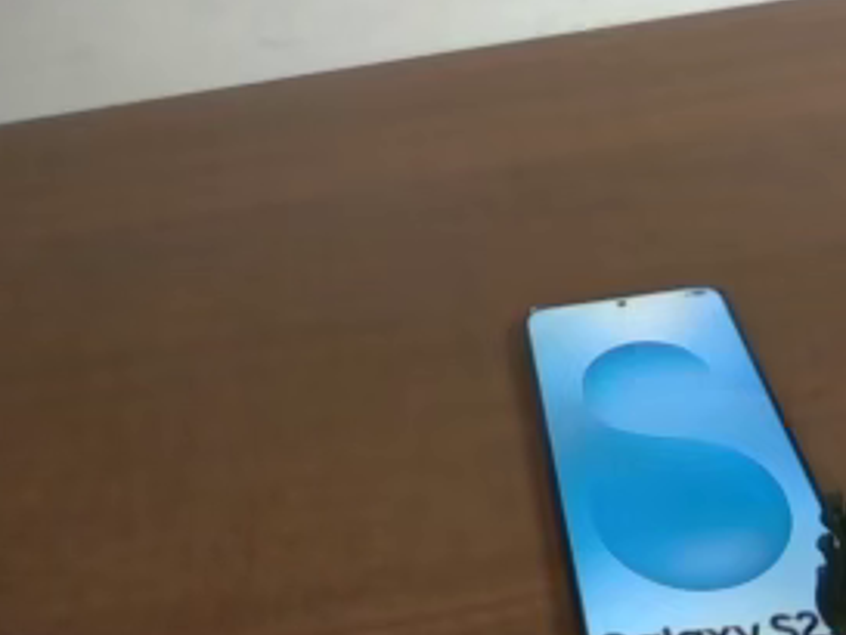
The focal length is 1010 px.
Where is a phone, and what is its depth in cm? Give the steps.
Position in the image: (680, 469)
Opposite edges: (563, 520), (811, 478)
Size in the image = √((811 − 563)² + (520 − 478)²) = 252 px
Real size ≈ 7.4 cm
Depth = focal length × real size / size in the image = 1010 × 7.4 / 252 = 29.7 cm
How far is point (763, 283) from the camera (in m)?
0.388
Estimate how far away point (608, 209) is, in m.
0.447
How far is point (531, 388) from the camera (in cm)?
35.7
